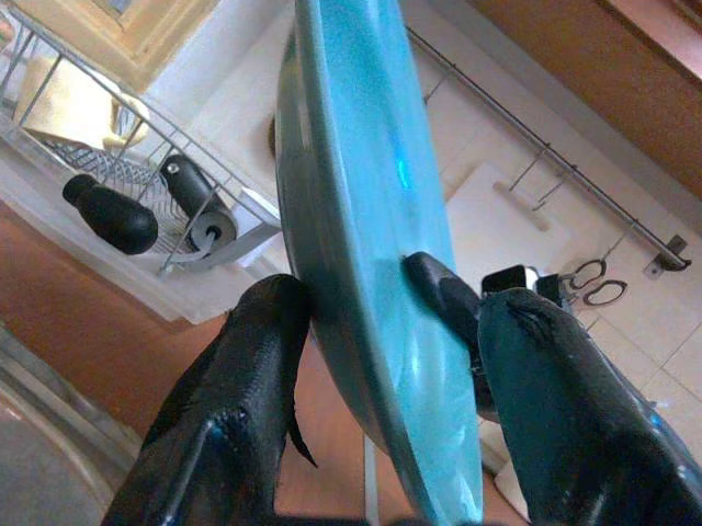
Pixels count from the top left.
more distant of pixel x=113, y=406 / pixel x=258, y=448	pixel x=113, y=406
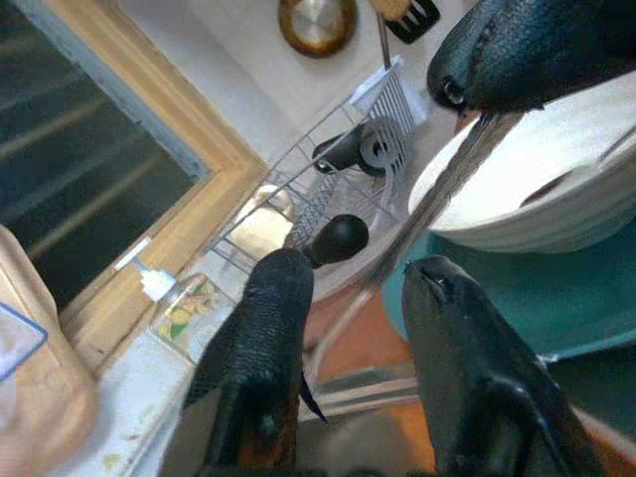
more distant of pixel x=108, y=402 / pixel x=552, y=223	pixel x=108, y=402
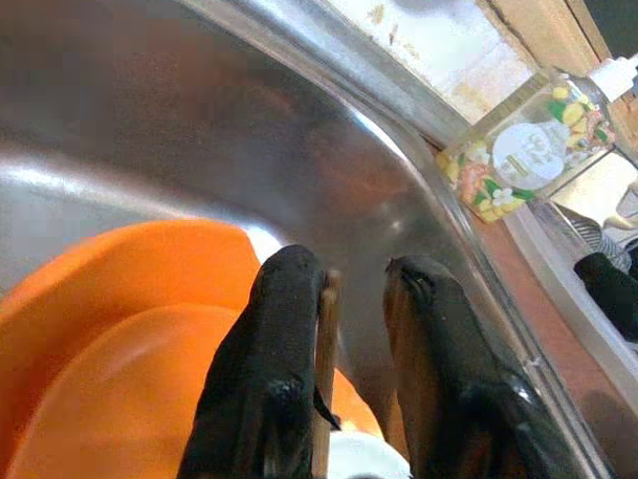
more distant of pixel x=315, y=169 / pixel x=580, y=327	pixel x=580, y=327
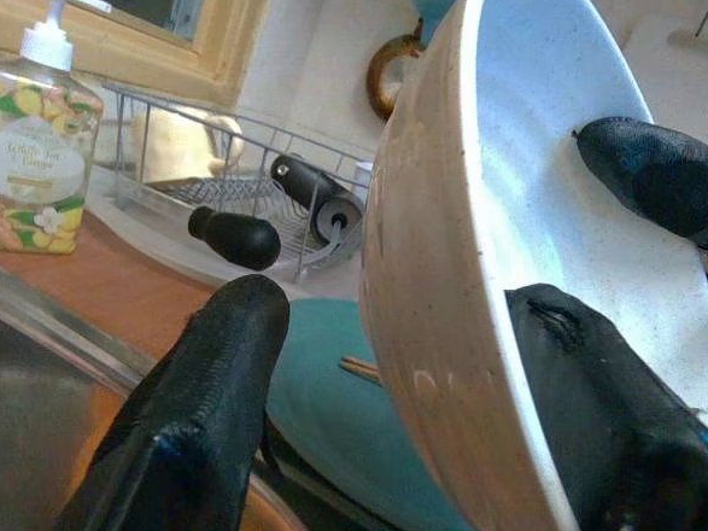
more distant of pixel x=415, y=256 / pixel x=644, y=293	pixel x=644, y=293
